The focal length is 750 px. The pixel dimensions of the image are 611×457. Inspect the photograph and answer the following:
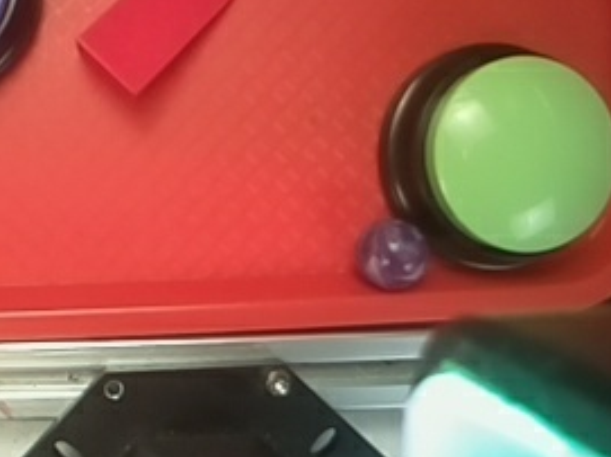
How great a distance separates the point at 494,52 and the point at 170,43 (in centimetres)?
12.4

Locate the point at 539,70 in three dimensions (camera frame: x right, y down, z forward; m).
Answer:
(0.084, -0.057, 0.284)

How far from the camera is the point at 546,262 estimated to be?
1.032ft

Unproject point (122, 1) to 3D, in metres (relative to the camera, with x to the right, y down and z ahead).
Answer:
(-0.064, -0.082, 0.259)

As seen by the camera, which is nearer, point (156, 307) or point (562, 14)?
point (156, 307)

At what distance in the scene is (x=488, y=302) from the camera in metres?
0.302

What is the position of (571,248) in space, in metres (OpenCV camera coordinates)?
(0.104, 0.008, 0.319)

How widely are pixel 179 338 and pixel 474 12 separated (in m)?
0.175

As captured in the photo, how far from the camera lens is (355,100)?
0.300 m

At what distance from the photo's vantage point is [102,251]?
278 mm

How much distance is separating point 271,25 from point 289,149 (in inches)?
1.94

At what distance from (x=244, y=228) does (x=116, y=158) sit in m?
0.057

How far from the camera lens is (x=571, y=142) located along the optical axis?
0.284 meters

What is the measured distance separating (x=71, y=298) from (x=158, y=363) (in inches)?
1.61

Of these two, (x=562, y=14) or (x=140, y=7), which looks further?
(x=562, y=14)

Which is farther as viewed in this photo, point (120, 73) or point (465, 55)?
point (465, 55)

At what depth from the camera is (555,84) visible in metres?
0.284

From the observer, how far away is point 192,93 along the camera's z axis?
28.4 centimetres

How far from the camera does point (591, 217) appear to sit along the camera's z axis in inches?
11.35

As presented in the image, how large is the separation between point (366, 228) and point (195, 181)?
6.8 cm

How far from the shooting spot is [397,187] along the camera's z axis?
294 mm
